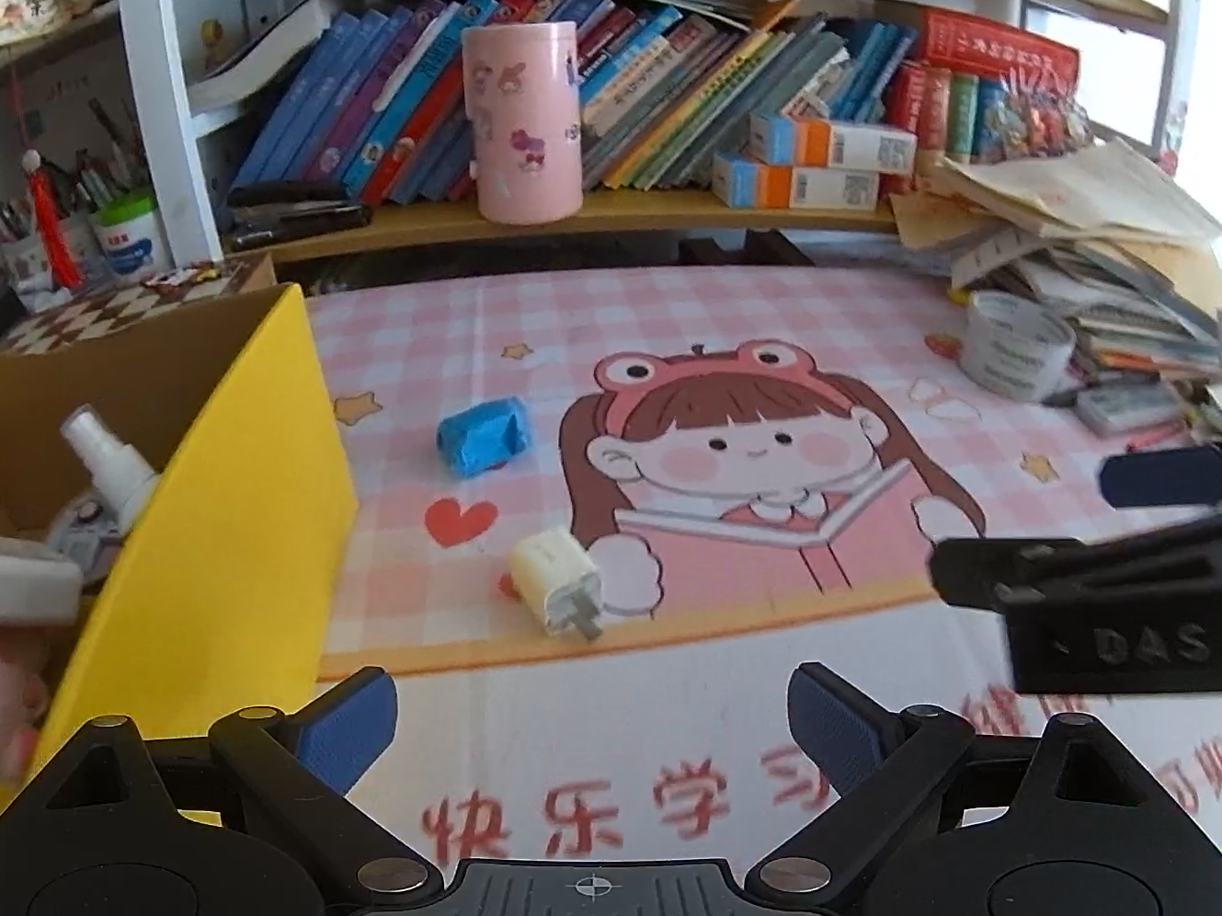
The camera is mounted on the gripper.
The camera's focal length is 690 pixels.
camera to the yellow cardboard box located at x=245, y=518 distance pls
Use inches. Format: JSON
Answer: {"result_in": 7.6}
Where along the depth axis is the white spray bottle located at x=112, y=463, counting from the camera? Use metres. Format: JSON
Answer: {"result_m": 0.204}
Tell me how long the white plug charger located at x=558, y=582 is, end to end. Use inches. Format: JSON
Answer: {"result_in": 1.8}
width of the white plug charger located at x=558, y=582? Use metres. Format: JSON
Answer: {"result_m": 0.030}
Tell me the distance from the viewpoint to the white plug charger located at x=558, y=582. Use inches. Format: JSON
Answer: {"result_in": 9.7}
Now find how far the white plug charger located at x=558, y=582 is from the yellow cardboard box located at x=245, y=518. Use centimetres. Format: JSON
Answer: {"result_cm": 11.1}
